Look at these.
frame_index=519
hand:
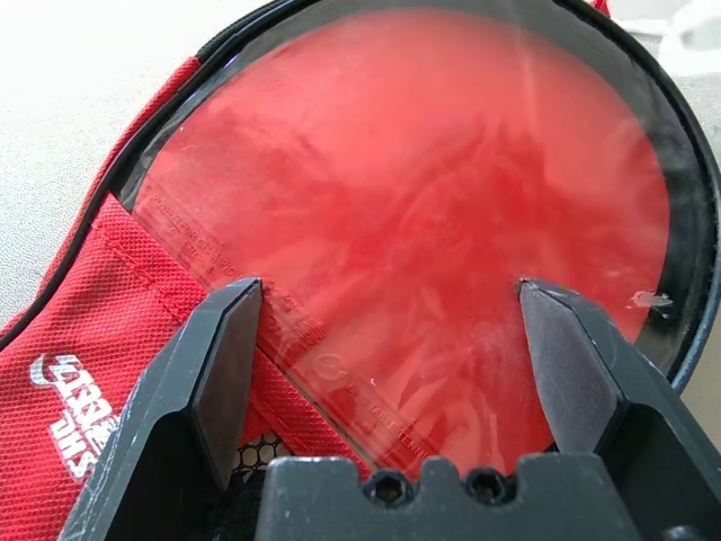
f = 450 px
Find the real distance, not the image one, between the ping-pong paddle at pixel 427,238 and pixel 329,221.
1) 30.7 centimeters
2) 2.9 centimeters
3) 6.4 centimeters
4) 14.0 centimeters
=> 2
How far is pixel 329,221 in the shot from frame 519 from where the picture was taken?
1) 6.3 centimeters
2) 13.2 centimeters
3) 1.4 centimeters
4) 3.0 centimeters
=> 2
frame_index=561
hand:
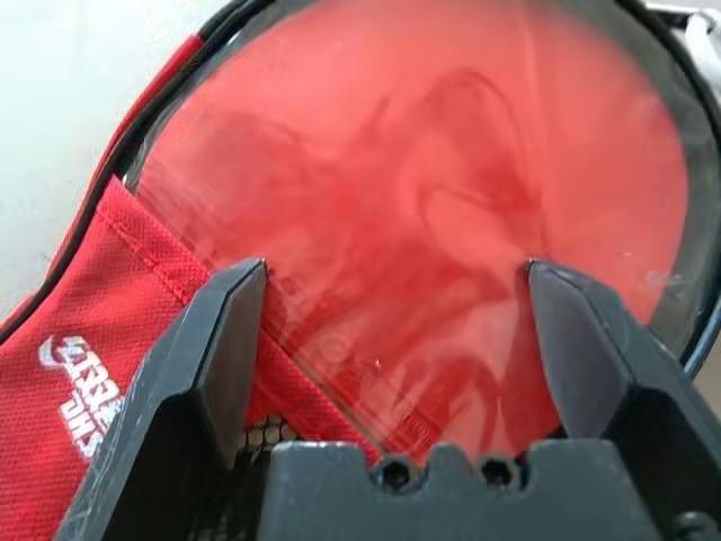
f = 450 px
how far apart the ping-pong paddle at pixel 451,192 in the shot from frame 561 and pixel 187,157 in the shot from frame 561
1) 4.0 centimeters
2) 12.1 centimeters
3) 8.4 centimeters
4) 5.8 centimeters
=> 3
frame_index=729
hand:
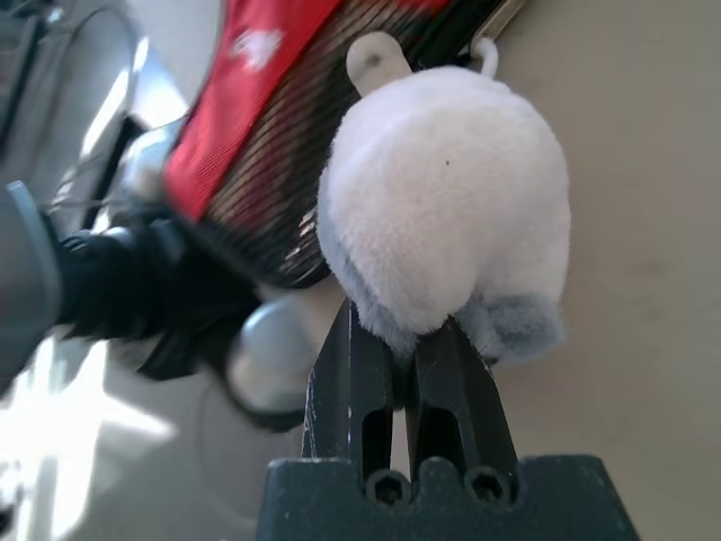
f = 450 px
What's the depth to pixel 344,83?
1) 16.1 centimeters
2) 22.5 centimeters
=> 1
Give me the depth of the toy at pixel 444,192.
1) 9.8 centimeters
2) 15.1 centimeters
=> 1
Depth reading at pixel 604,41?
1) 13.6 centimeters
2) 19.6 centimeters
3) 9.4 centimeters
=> 1
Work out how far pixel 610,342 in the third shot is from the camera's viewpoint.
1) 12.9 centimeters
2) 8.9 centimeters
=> 1
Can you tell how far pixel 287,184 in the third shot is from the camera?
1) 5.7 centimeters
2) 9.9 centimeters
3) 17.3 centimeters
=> 3
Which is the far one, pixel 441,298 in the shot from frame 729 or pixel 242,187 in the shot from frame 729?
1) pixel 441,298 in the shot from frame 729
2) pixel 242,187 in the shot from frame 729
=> 2
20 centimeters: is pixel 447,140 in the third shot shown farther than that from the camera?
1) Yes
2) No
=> 2
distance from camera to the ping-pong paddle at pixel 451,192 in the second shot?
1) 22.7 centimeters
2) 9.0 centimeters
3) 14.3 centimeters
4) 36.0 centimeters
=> 3
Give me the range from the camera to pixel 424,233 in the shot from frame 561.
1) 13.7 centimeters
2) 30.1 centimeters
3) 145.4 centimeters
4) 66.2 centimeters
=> 1
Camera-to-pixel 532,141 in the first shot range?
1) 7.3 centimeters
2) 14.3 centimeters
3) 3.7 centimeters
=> 2
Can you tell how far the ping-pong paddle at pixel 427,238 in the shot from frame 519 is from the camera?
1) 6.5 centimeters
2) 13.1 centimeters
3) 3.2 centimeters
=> 2
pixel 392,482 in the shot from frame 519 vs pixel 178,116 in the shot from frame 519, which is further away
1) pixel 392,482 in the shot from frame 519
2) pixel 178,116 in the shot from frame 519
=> 2
